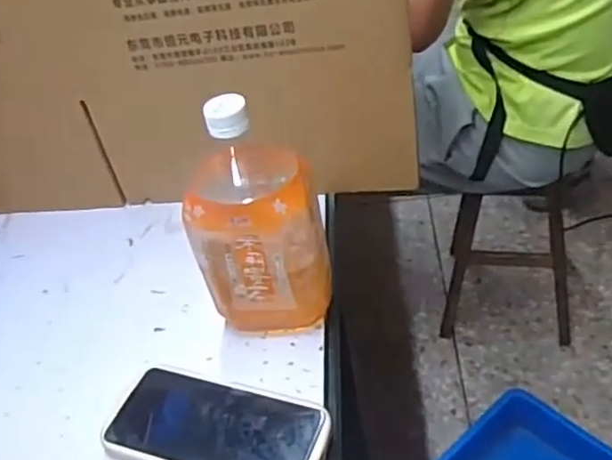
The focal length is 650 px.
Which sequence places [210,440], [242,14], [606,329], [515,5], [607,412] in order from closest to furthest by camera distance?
[210,440]
[242,14]
[515,5]
[607,412]
[606,329]

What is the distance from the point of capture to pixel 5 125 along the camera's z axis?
668 millimetres

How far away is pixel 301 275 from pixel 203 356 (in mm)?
112

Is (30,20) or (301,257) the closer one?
(301,257)

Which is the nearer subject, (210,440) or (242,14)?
(210,440)

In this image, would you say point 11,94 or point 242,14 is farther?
point 11,94

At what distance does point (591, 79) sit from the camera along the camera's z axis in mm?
925

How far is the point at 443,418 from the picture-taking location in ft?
4.084

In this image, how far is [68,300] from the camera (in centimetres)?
61.3

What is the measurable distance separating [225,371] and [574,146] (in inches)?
27.34

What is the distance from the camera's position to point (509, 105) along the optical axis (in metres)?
0.983

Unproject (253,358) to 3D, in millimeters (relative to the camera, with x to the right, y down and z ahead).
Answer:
(-43, 104, 521)

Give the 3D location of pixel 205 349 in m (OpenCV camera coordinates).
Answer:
(-0.083, 0.099, 0.536)

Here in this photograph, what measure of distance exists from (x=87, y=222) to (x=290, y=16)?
31.8 centimetres

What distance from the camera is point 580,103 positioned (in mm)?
943

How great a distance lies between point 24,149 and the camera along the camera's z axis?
0.679 m

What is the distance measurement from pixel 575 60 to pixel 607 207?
2.473 feet

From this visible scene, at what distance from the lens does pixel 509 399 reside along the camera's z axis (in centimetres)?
114.3

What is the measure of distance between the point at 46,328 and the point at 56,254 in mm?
110

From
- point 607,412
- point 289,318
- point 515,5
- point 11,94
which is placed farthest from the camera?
point 607,412

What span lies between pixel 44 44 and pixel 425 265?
1119mm

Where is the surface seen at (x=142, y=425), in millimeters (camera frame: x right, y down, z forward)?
(-121, 146, 477)

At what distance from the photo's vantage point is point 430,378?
1319mm
